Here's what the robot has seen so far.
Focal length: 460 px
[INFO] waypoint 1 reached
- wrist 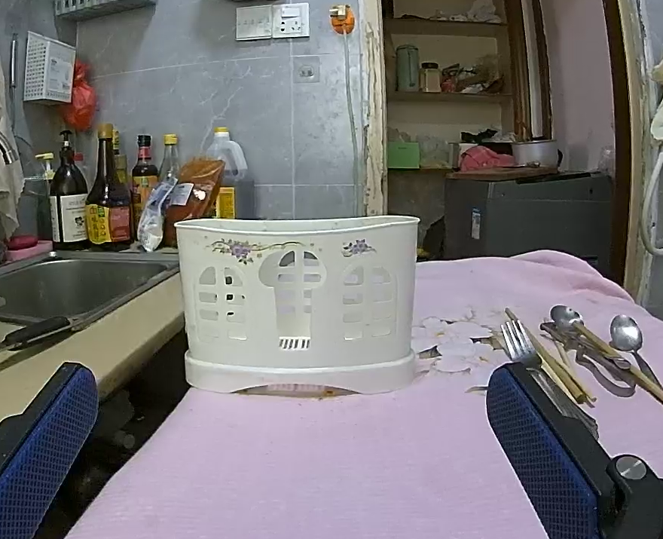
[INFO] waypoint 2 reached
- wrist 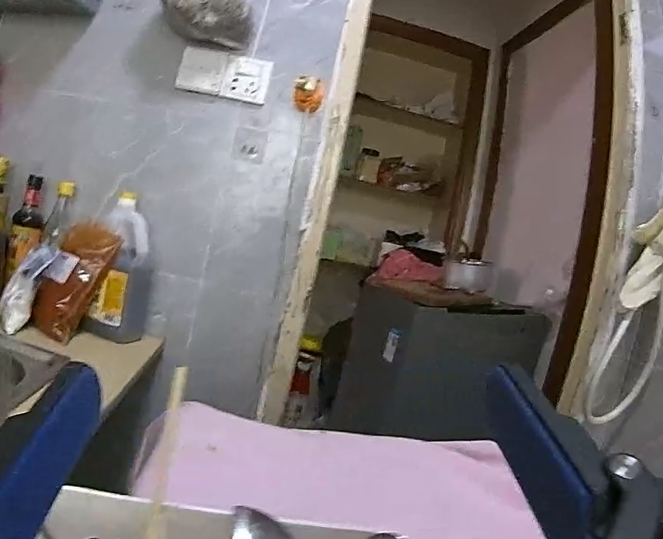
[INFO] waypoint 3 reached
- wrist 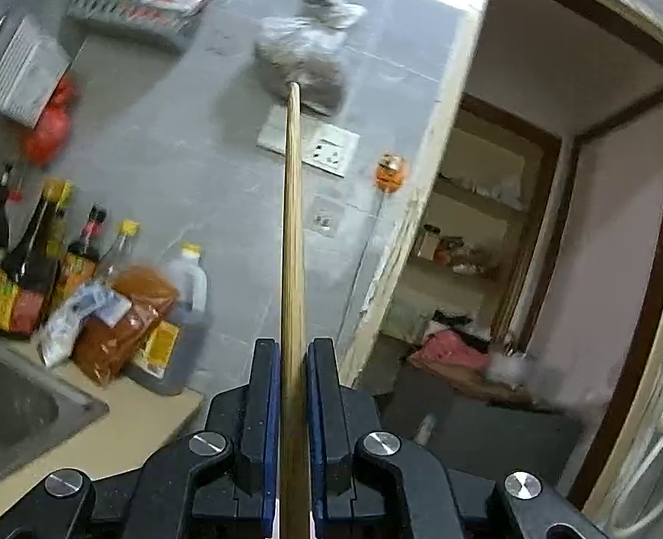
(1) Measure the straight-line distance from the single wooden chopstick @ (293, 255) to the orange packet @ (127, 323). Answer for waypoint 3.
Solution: 61.5 cm
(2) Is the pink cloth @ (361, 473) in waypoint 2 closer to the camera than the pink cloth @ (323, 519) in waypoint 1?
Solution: Nope
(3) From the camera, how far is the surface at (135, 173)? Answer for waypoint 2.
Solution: 78.5 cm
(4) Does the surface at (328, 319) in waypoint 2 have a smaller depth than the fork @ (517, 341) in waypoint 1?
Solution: Nope
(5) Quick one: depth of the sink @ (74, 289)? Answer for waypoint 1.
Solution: 81.7 cm
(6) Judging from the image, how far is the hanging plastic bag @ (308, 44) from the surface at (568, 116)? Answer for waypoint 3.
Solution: 189.5 cm
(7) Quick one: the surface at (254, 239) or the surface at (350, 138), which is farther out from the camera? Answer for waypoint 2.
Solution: The surface at (350, 138)
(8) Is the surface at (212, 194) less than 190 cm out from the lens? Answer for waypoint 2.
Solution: Yep
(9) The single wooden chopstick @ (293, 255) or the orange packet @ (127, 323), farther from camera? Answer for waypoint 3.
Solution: The orange packet
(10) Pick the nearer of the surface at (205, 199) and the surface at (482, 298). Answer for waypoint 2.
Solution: The surface at (205, 199)
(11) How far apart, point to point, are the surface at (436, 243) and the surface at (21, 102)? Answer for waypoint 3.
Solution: 187.2 cm
